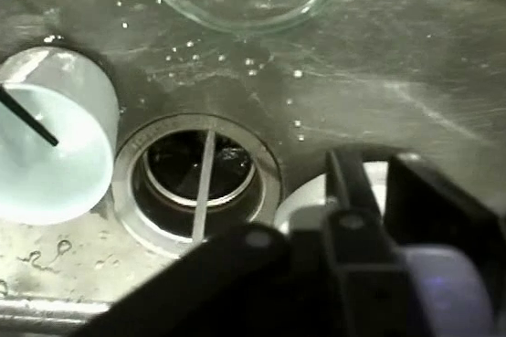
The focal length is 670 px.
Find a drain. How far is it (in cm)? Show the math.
Position in the image: (164, 170)
Edges: (115, 208), (267, 150)
Apparent span = √((267 − 115)² + (208 − 150)²) = 163 px
True span ≈ 11.3 cm
Distance from the camera = focal length × true span ÷ apparent span = 670 × 11.3 ÷ 163 = 46.4 cm
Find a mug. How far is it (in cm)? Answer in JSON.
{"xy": [35, 184], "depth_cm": 36.5}
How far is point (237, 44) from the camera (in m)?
0.398
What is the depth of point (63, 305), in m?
0.485
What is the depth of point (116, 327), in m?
0.097
